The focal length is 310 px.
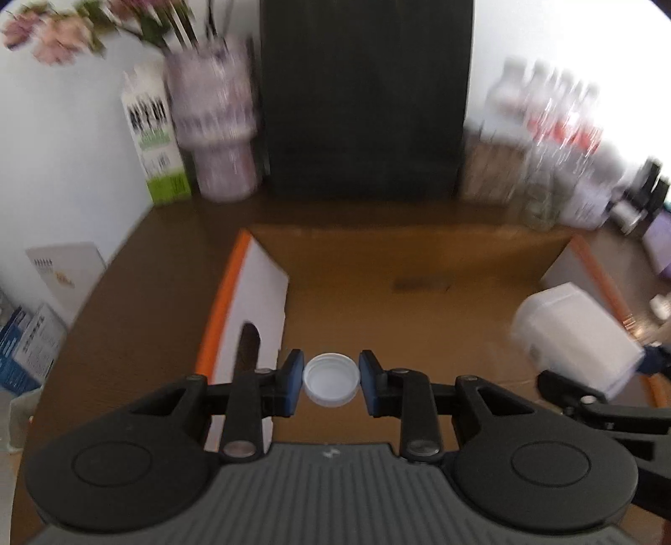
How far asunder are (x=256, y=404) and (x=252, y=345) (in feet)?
0.486

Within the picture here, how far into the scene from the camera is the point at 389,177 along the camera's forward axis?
40.4 centimetres

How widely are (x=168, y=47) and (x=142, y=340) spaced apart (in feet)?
1.207

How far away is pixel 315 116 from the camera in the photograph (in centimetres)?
35.5

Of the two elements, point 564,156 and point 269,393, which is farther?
point 564,156

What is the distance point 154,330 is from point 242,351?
5.45 inches

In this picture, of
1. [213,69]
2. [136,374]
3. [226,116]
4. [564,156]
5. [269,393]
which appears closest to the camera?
[269,393]

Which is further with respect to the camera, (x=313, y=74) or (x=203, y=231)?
(x=203, y=231)

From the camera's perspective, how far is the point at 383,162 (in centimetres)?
39.2

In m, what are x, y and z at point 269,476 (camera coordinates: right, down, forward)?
(-0.012, 0.038, 0.051)

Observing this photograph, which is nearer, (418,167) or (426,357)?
(426,357)

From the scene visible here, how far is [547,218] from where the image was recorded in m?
0.384

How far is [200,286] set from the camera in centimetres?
32.3

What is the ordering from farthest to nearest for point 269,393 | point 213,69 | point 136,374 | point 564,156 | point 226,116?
point 564,156 > point 226,116 > point 213,69 > point 136,374 > point 269,393

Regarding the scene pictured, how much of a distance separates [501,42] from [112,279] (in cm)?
66.1

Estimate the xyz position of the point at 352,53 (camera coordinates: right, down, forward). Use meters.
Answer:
(0.023, -0.265, 0.298)

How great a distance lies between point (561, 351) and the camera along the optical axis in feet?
0.468

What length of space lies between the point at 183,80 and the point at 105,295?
0.287 metres

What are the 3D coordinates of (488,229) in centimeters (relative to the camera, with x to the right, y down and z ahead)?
(14.3, -4.6, 26.0)

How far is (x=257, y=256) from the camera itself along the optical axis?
0.865 feet

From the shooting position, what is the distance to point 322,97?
33.8cm

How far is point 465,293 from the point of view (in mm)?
296

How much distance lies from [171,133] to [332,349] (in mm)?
387
